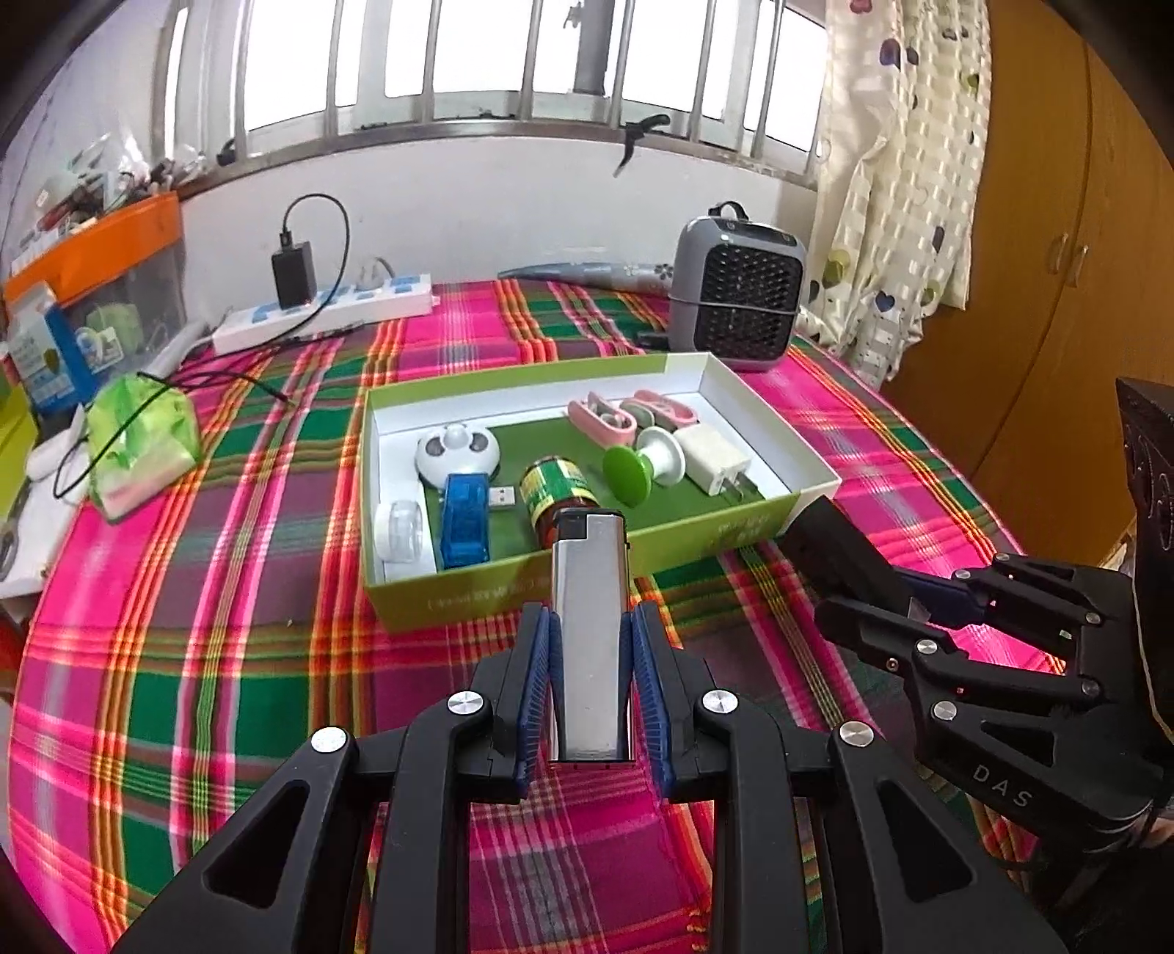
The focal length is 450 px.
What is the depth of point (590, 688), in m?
0.11
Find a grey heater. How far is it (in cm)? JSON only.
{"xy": [737, 293], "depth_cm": 31.8}
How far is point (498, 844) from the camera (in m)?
0.12
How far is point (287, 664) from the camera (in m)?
0.15
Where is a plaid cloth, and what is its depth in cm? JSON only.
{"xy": [220, 660], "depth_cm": 14.6}
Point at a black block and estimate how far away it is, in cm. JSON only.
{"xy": [832, 539], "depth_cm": 14.6}
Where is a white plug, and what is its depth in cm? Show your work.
Position in the image: (716, 459)
Edges: (678, 429), (737, 483)
Apparent span = sqrt((737 - 678)^2 + (483 - 429)^2) = 80 px
Actual span: about 4.6 cm
Distance = focal length * actual span / apparent span = 450 * 4.6 / 80 = 25.9 cm
